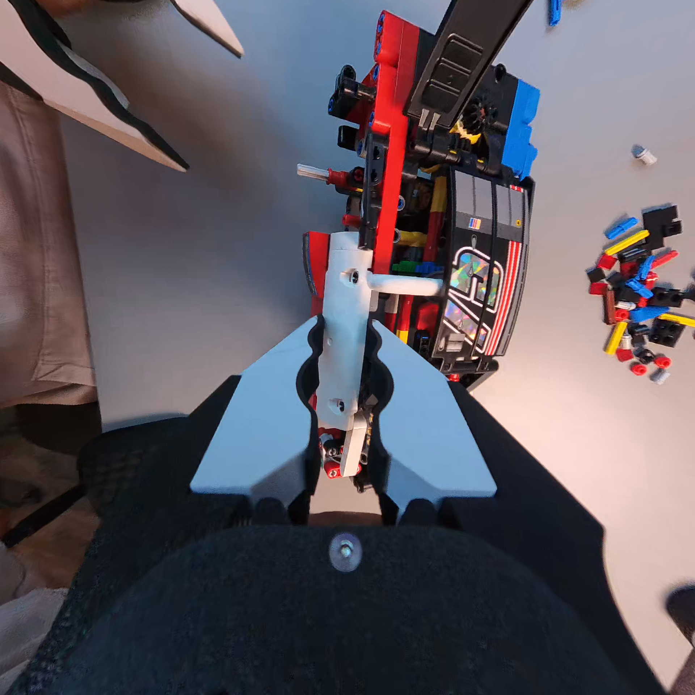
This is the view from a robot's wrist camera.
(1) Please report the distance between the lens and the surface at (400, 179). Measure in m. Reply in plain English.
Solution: The surface at (400, 179) sits 0.124m from the camera.
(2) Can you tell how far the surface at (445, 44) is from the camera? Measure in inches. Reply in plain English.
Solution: Looking through the camera, the surface at (445, 44) is about 3.8in away.
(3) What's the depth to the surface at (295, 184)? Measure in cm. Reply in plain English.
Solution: In this image, the depth of the surface at (295, 184) is roughly 21.9cm.
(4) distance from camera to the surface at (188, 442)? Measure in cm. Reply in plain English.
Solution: Looking through the camera, the surface at (188, 442) is about 7.3cm away.
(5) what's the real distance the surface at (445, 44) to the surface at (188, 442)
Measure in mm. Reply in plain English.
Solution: The straight-line distance between the surface at (445, 44) and the surface at (188, 442) is 145mm.
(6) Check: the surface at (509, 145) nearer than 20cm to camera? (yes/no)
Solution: Yes.
